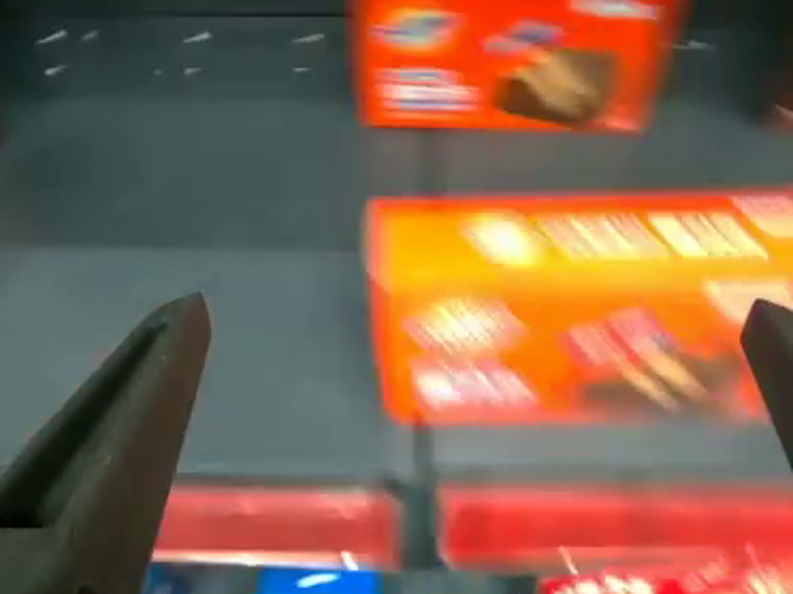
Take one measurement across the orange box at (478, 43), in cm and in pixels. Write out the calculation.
Physical size: about 20.2 cm
Endpoints: (357, 43), (672, 43)
Size in pixels = 672 - 357 = 315 px
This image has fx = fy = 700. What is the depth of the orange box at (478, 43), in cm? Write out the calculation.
Depth = focal length * physical size / size in pixels = 700 * 20.2 / 315 = 44.9 cm
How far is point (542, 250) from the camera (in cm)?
27.7
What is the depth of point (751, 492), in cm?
31.1
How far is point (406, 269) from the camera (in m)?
0.270
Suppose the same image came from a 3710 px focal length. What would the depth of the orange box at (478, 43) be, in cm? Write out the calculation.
Depth = focal length * physical size / size in pixels = 3710 * 20.2 / 315 = 237.9 cm
